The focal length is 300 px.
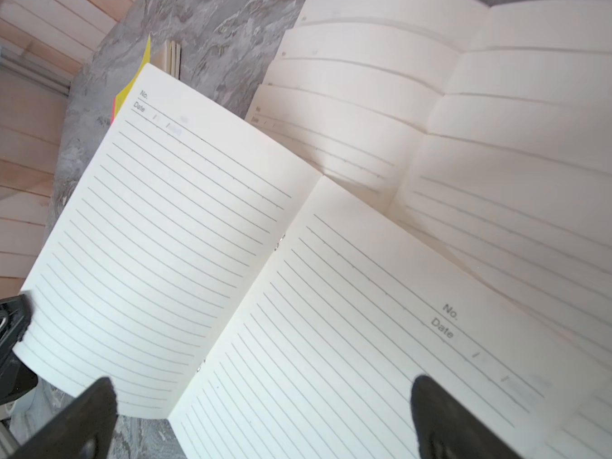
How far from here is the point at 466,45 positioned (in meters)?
0.169

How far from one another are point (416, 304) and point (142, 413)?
0.211 metres

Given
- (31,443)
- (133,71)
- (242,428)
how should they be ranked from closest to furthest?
(31,443) < (242,428) < (133,71)

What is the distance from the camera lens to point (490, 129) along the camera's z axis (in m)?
0.161

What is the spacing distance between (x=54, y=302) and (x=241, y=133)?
0.523ft

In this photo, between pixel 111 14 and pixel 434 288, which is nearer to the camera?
pixel 434 288

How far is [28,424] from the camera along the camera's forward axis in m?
0.464

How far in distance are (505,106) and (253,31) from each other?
0.771ft

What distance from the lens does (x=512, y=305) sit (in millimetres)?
146

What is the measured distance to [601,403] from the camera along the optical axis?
0.429 feet

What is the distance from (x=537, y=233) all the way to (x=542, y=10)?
100 mm

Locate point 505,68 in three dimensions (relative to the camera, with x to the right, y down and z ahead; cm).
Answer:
(9.7, -7.4, 16.3)

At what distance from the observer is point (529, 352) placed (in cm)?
14.2

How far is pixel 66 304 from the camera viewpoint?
0.592 feet

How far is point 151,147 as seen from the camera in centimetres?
17.6

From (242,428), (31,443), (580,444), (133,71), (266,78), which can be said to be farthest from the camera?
(133,71)

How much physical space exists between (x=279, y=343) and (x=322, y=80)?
0.166 meters

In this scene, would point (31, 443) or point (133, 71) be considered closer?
point (31, 443)

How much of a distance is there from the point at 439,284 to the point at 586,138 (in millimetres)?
81

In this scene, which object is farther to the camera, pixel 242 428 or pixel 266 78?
pixel 266 78

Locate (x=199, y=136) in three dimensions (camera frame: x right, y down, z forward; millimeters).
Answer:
(-66, -53, 178)

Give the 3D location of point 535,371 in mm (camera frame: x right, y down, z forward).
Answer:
(93, 55, 141)

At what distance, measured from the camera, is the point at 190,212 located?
0.184m
